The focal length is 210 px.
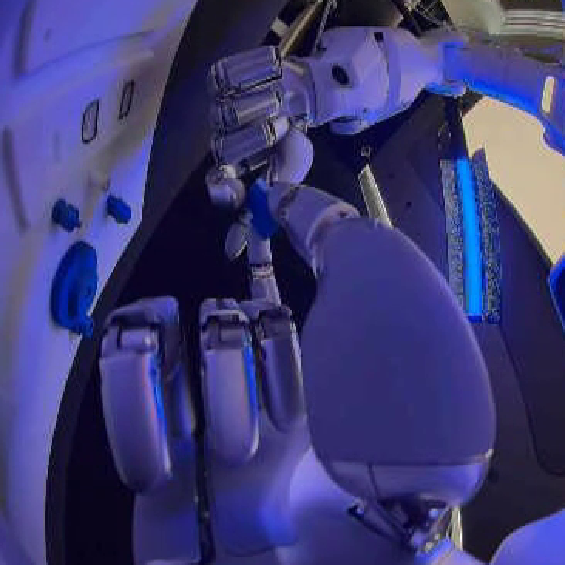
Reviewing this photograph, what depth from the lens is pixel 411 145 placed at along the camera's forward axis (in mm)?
1930

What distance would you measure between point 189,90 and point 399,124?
116.10 inches

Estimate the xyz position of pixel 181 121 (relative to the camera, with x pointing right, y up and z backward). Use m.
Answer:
(-0.155, 0.187, -0.256)

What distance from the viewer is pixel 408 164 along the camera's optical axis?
1940 mm

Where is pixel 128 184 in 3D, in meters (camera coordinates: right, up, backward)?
(-0.174, 0.085, -0.191)

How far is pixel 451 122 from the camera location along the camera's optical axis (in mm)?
403

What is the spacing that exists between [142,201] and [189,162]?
217 millimetres

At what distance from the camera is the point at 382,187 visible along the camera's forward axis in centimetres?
224.8

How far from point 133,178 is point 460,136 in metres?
0.728

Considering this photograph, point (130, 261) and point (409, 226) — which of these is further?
point (409, 226)

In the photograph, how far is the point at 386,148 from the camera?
229.1cm

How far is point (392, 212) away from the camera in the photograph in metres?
2.035

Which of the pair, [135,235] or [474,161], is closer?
[135,235]

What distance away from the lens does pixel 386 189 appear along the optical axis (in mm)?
2176

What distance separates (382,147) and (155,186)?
2.927 meters

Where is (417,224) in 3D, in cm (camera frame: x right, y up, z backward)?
(130.7, 45.6, -172.0)

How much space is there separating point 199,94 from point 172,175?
0.439 feet

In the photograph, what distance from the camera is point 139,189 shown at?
0.227 m

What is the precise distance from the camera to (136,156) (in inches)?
7.10

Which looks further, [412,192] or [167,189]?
[412,192]

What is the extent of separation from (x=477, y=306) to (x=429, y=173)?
74.50 inches

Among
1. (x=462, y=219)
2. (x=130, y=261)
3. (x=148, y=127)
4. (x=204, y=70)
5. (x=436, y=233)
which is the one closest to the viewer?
(x=148, y=127)

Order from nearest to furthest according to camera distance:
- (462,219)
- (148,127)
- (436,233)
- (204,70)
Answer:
(148,127)
(204,70)
(462,219)
(436,233)
